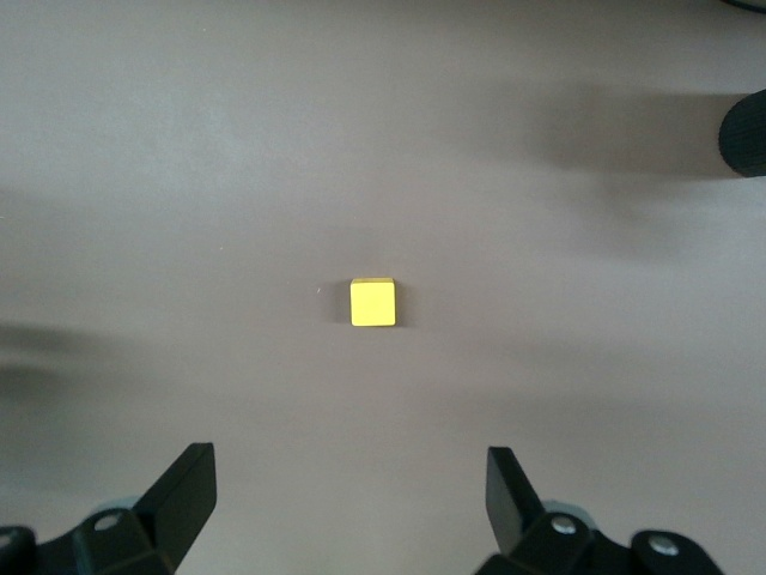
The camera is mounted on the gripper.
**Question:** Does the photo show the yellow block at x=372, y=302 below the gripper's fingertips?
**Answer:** no

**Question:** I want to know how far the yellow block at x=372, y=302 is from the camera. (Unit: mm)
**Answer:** about 529 millimetres

